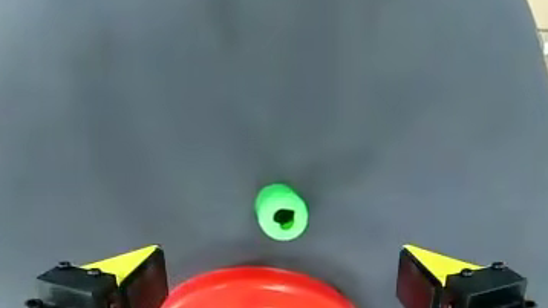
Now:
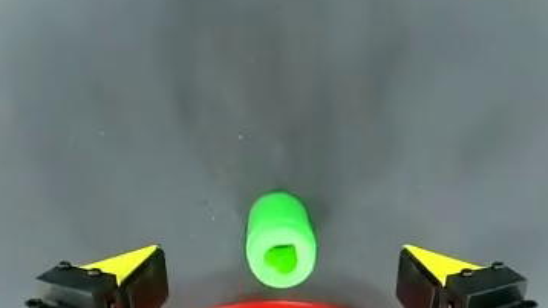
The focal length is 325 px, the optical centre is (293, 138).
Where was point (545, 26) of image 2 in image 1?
[510, 75]
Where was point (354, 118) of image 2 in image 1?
[339, 133]
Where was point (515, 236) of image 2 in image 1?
[464, 245]
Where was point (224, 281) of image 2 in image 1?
[223, 249]
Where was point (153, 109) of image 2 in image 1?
[185, 106]
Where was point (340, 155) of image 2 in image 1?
[326, 160]
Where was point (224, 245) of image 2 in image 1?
[227, 220]
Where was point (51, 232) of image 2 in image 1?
[77, 195]
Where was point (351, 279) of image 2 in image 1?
[324, 260]
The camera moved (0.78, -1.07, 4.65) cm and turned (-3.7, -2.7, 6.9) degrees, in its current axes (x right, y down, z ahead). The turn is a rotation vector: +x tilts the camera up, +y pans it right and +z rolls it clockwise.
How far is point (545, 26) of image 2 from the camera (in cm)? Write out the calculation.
Match in image 1: (510, 75)
Lens distortion: too large to triangulate
Depth: about 16.3 cm
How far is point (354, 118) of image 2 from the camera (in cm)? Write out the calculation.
Match in image 1: (339, 133)
Lens distortion: small
With the camera's turn undone = (339, 133) rotated by (3.7, 2.7, -6.9) degrees = (353, 105)
Disparity in y = 105 - 118 = -13 px
Pixels from centre = 105 - 138 = -33 px
Depth = (focal length * move down - pixels from centre * move ahead) / disparity = (325 * (-1.07) - (-33) * 4.65) / (-13) = (-347.75 - (-153.45)) / (-13) = -194.3 / (-13) = 14.9 cm
